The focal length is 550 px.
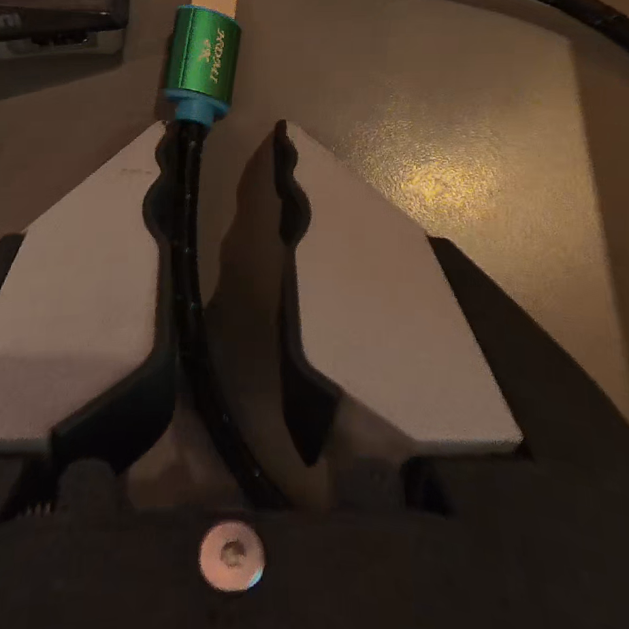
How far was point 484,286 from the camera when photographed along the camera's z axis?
9.2 cm

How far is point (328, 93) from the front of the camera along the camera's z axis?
150mm

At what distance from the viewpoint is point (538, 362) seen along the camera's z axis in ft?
0.270

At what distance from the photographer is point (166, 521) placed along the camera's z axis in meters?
0.057

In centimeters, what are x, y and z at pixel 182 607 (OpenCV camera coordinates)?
(-1.2, 2.3, 5.3)

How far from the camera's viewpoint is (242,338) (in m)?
0.149

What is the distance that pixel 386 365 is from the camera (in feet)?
0.256

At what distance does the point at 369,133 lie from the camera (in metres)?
0.152

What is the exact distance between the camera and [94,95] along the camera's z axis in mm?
143

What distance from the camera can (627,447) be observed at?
75 millimetres
